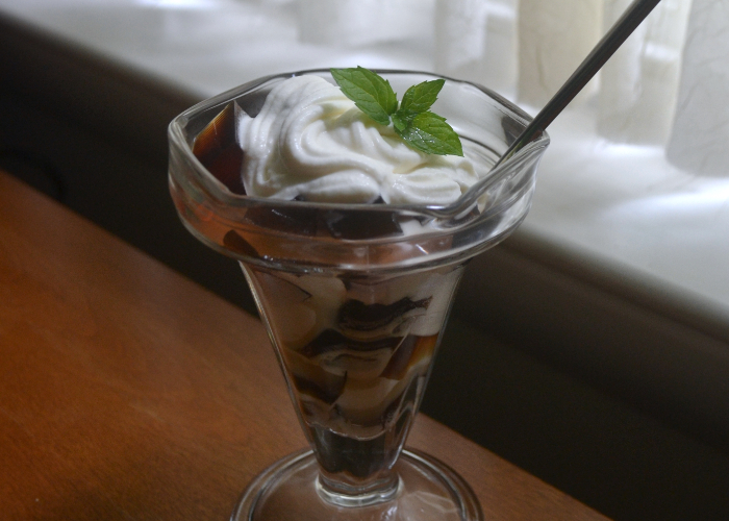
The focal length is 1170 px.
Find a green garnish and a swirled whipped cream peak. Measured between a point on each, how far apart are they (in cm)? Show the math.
Green garnish: pixel (405, 115), depth ~ 31.9 cm
Swirled whipped cream peak: pixel (340, 152), depth ~ 30.1 cm
Difference in the image plane ~ 2.1 cm
Depth difference = 31.9 - 30.1 = 1.8 cm
Total distance = sqrt(difference in the image plane**2 + depth difference**2) = sqrt(2.1**2 + 1.8**2) = 2.8 cm
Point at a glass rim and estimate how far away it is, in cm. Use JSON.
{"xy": [405, 209], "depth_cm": 27.3}
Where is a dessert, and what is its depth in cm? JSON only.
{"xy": [341, 311], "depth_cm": 29.9}
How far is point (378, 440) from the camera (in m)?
0.35
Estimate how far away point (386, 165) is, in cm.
30.3
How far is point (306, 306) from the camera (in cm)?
30.4
